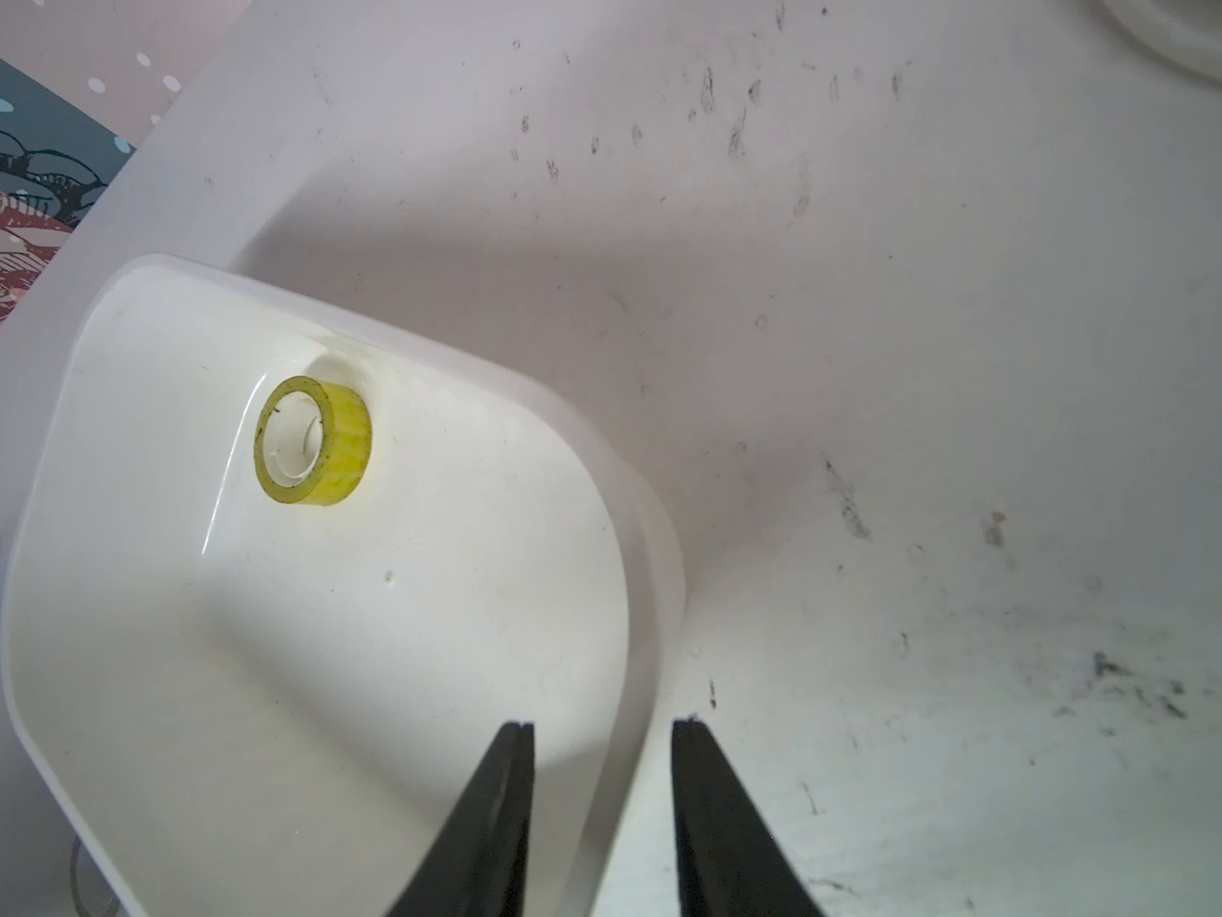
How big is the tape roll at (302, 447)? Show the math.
Real span ≈ 4.6 cm
Edge pixels: (309, 503), (316, 380)
Span in pixels = sqrt((316 - 309)^2 + (503 - 380)^2) = 123 px
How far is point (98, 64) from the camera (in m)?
0.33
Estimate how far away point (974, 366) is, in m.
0.13
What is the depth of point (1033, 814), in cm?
11.8
